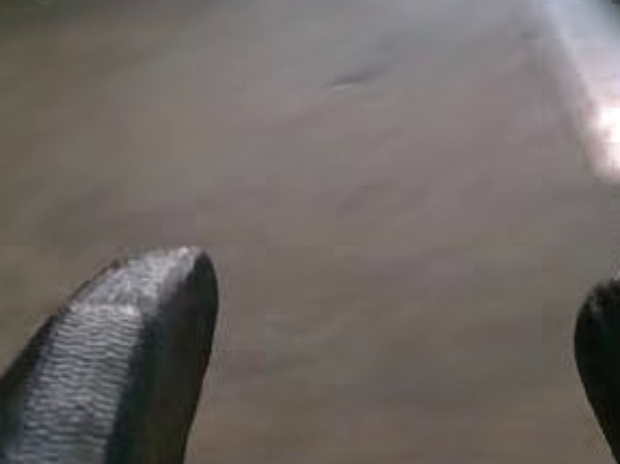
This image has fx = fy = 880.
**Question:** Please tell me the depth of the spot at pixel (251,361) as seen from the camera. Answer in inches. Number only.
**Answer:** 6.3

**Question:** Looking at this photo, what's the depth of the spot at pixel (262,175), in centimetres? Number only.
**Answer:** 23.0

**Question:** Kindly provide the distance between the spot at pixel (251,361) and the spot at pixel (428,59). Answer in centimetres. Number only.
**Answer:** 15.8

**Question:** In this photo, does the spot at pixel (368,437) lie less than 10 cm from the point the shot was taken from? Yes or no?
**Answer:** No

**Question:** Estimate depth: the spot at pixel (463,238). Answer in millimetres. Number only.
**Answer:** 184

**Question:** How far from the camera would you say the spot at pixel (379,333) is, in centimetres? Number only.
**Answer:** 16.0

